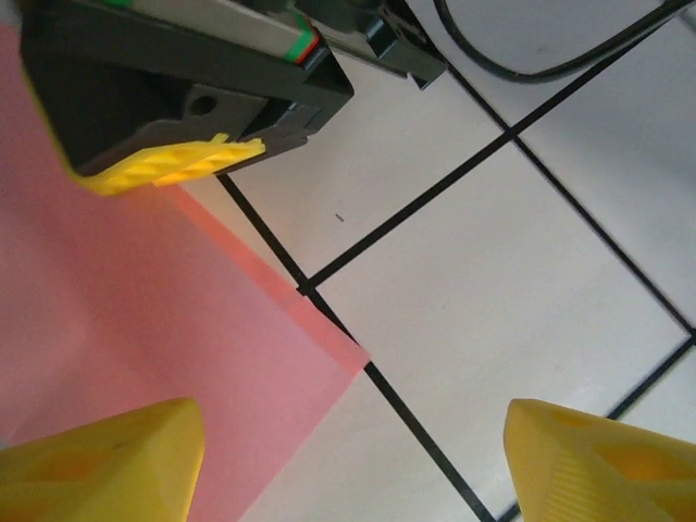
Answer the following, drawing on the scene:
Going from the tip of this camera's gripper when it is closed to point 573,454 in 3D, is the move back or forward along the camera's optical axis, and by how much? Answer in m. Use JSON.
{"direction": "back", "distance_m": 0.026}

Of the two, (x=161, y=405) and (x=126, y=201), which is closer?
(x=161, y=405)

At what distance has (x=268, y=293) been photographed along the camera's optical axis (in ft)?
0.496

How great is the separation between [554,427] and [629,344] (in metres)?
0.100

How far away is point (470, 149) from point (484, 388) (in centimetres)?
8.9

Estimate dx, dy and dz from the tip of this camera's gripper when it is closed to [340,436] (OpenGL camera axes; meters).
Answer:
(-0.003, -0.023, -0.048)

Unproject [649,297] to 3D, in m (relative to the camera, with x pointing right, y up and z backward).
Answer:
(0.112, -0.012, -0.157)

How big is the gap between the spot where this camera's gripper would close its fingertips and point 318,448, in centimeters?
5.5

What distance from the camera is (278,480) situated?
0.138 meters

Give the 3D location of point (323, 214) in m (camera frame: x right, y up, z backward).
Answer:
(-0.008, 0.018, -0.158)

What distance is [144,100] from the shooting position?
85mm

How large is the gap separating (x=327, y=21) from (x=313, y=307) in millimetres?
92

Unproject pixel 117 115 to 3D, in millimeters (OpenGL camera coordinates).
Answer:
(-46, 30, -87)

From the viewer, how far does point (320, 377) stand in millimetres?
146

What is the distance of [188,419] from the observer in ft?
0.285

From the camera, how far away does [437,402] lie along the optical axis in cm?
14.6

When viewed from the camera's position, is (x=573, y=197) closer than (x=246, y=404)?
No

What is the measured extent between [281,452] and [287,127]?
0.334 feet

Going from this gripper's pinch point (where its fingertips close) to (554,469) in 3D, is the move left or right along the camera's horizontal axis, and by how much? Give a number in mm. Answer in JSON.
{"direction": "right", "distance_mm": 35}

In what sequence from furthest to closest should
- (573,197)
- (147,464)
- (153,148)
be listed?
(573,197)
(153,148)
(147,464)

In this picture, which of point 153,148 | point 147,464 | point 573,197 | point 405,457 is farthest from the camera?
point 573,197

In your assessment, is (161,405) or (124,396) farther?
(124,396)

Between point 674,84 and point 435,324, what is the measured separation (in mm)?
144

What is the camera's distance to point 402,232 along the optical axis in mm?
158

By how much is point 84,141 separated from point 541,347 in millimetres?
150

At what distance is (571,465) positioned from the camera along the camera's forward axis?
69 mm

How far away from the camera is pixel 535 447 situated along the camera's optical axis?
8.1cm
